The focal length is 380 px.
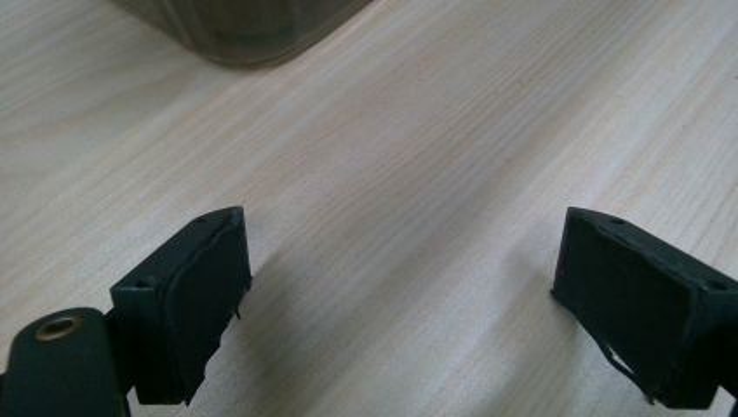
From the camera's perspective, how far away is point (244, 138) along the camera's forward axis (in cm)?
12.5

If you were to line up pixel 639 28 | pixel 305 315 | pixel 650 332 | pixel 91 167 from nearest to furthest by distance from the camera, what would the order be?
1. pixel 650 332
2. pixel 305 315
3. pixel 91 167
4. pixel 639 28

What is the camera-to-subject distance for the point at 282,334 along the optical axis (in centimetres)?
9.7

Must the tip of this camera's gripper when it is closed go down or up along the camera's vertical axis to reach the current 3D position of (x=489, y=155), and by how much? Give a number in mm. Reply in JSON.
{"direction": "up", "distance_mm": 25}

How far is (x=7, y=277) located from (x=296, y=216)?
0.080 m

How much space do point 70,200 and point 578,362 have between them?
15.1 centimetres

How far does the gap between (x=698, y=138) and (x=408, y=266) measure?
0.358 feet

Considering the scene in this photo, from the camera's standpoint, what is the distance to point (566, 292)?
9.5 cm

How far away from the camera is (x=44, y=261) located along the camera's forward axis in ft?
0.346

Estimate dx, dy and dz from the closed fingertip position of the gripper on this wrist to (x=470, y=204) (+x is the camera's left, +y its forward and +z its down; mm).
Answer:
(-21, 1, -9)

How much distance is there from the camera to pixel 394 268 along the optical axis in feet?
0.344

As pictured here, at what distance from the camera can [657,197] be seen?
0.115m

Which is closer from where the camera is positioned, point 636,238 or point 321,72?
point 636,238

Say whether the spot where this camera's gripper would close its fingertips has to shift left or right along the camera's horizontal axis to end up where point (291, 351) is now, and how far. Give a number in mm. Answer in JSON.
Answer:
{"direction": "left", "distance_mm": 29}

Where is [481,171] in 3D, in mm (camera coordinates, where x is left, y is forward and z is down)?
(-35, 120, -12)

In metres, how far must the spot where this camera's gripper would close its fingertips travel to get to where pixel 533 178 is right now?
0.046

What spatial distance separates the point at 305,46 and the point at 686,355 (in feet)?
0.469

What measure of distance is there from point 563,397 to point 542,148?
0.242 ft

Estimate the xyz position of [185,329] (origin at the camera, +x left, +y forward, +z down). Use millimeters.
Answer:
(32, 65, 21)

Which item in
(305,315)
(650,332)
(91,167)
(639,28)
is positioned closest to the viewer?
(650,332)

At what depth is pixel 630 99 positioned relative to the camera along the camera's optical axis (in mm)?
133

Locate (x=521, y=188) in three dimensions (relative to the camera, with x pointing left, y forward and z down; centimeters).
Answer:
(-4.7, 11.7, -0.6)

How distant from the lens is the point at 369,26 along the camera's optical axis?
5.94 inches

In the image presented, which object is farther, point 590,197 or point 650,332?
point 590,197

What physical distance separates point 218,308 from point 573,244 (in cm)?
7.8

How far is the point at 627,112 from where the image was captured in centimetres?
13.1
